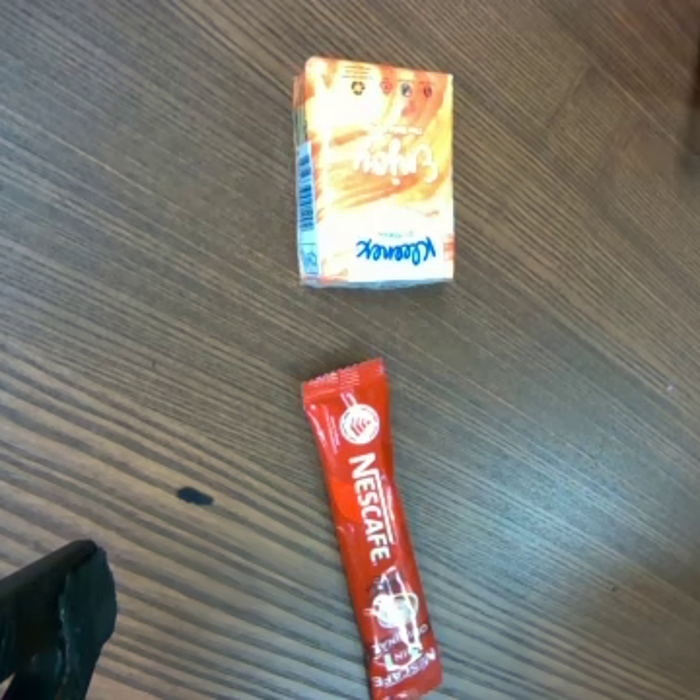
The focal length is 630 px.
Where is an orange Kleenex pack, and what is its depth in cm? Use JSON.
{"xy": [374, 109], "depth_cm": 21.2}
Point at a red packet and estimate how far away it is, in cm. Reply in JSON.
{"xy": [343, 395], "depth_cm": 23.9}
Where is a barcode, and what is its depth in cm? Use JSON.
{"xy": [308, 261], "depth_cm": 22.0}
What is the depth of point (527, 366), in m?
0.285
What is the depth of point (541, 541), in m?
0.302
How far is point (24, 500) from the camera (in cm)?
20.7
